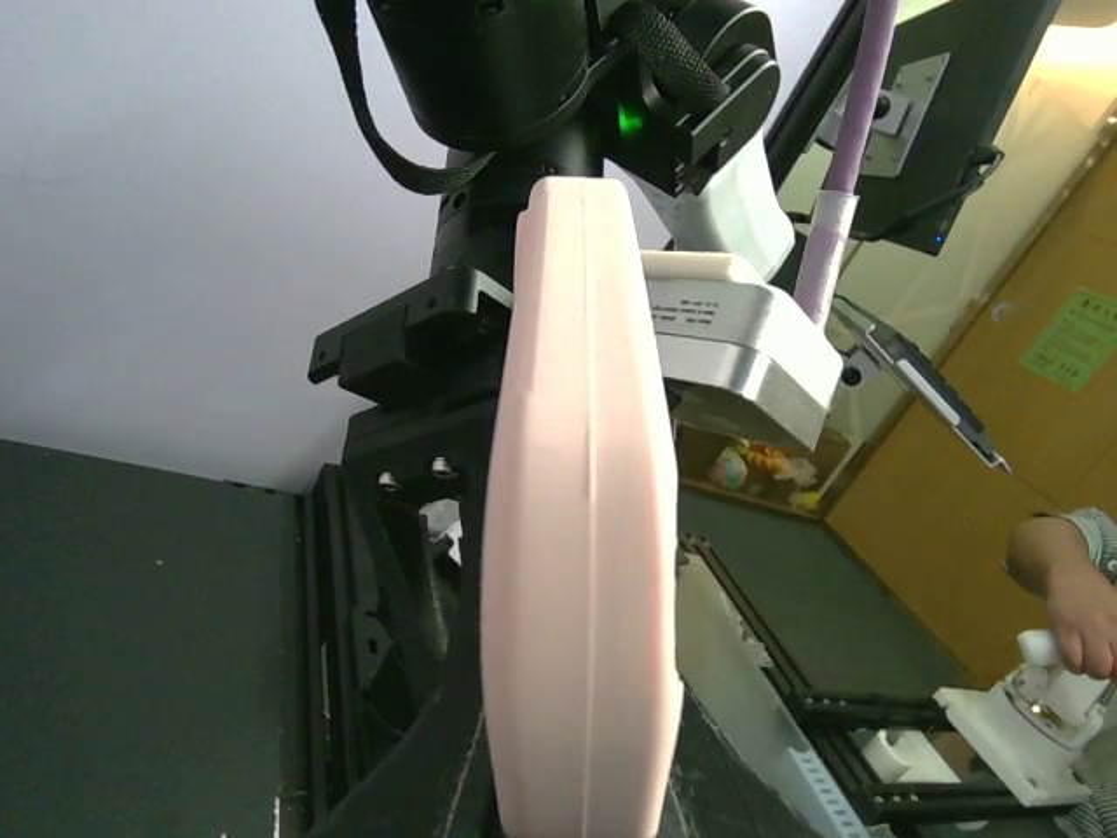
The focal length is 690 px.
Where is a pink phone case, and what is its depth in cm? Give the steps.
Pixel: (583, 688)
Edge pixels: (487, 508), (676, 508)
Span in the image = 676 - 487 = 189 px
Physical span ≈ 1.7 cm
Distance from the camera = focal length * physical span / span in the image = 690 * 1.7 / 189 = 6.2 cm
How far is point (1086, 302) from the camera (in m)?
2.832
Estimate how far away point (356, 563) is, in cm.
61.5
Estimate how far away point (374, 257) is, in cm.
63.7
